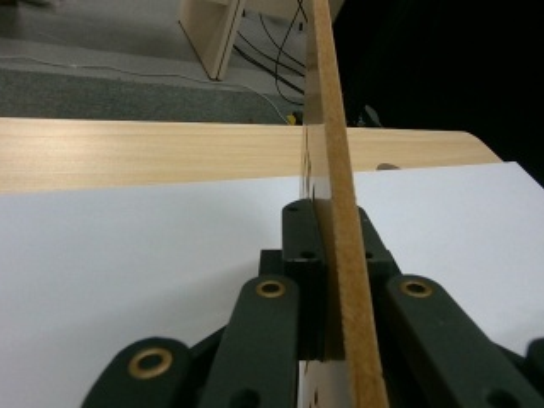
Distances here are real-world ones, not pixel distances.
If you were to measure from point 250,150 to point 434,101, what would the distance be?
116.1 cm

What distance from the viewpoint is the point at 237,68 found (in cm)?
176.9

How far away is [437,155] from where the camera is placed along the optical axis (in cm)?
45.0

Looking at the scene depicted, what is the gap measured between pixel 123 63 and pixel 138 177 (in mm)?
1429

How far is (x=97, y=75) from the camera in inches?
54.15

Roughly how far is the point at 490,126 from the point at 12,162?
124.7 centimetres

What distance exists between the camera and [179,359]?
54 millimetres

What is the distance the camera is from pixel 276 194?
26.2cm

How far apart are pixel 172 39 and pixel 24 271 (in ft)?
5.952

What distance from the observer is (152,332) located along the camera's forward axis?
17.0 cm

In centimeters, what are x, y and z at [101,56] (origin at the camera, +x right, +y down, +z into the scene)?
(-66.8, -57.7, 146.4)

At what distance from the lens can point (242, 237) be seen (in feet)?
0.742

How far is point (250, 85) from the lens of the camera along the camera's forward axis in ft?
5.579

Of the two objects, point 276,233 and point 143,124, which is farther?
point 143,124

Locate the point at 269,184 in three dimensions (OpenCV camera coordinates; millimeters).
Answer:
(-1, -14, 267)

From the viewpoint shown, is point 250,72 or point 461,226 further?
point 250,72

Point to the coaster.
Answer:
(339, 170)

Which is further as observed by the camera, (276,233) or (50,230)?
(276,233)
